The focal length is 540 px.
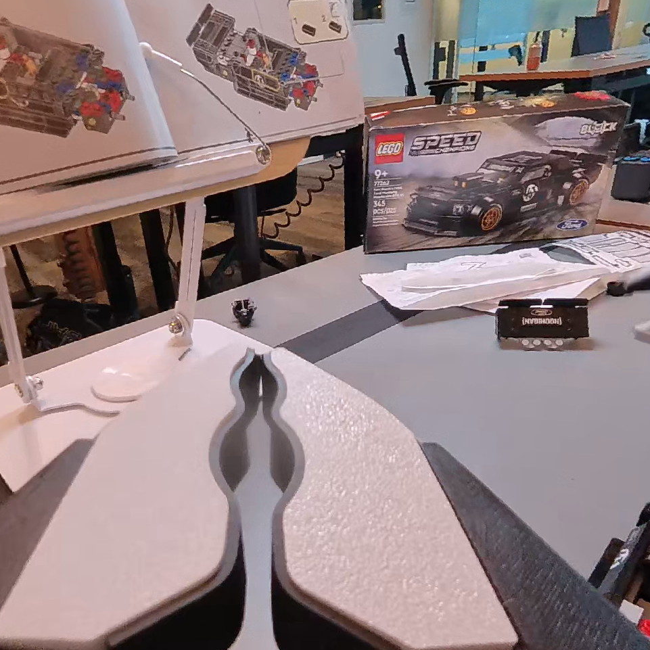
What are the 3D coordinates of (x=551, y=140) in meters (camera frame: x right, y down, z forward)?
(0.232, -0.186, 0.636)

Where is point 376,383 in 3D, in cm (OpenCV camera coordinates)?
(3.5, 4.7, 40.6)

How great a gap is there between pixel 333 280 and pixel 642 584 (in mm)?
433

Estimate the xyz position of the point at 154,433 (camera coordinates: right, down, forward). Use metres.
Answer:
(-0.030, 0.020, 0.091)

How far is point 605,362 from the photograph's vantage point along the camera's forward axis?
0.425m

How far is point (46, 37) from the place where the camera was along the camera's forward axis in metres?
0.265

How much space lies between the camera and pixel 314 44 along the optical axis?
41.8cm

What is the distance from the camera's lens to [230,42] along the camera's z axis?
36.9 cm

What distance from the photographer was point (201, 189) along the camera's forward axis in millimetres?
360

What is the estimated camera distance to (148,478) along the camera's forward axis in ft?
0.266

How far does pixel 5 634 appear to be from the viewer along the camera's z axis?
5.5cm

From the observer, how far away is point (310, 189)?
13.791 ft

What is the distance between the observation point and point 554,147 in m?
0.639
